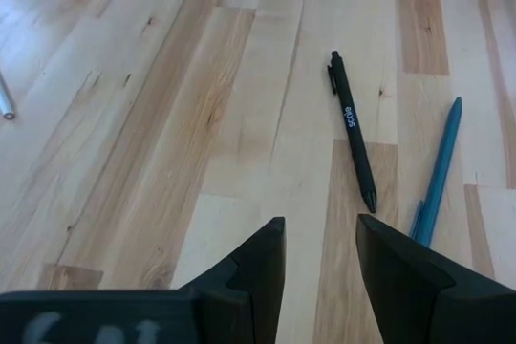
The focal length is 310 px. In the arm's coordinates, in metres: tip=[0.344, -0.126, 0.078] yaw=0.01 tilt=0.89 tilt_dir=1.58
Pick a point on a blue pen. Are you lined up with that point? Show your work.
Blue pen: pixel (440, 172)
Where the gripper would land, going straight down: (308, 281)
Offset right in the image ≈ 0.091 m
Offset up in the image ≈ 0.069 m
Image right, in the arm's axes = (cos(yaw), sin(yaw)) = (cos(0.01), sin(0.01)) = (1.000, 0.010)
Image up, in the arm's axes = (-sin(yaw), cos(yaw)) = (-0.010, 1.000)
Move = offset right × image right + offset up × image up = 0.091 × (1.000, 0.010) + 0.069 × (-0.010, 1.000) = (0.090, 0.070) m
New position = tip + move = (0.344, -0.126) + (0.090, 0.070) = (0.434, -0.056) m
Distance to move = √(0.090² + 0.070²) = 0.114 m
Lined up (within 0.02 m)? 0.114 ≥ 0.02, so no
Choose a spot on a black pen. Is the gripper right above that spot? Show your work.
Black pen: pixel (354, 135)
Where the gripper would land, going straight down: (308, 281)
Offset right in the image ≈ 0.035 m
Offset up in the image ≈ 0.100 m
Image right, in the arm's axes = (cos(yaw), sin(yaw)) = (cos(0.01), sin(0.01)) = (1.000, 0.010)
Image up, in the arm's axes = (-sin(yaw), cos(yaw)) = (-0.010, 1.000)
Move = offset right × image right + offset up × image up = 0.035 × (1.000, 0.010) + 0.100 × (-0.010, 1.000) = (0.034, 0.100) m
New position = tip + move = (0.344, -0.126) + (0.034, 0.100) = (0.378, -0.026) m
Distance to move = √(0.034² + 0.100²) = 0.106 m
Lined up (within 0.02 m)? 0.106 ≥ 0.02, so no
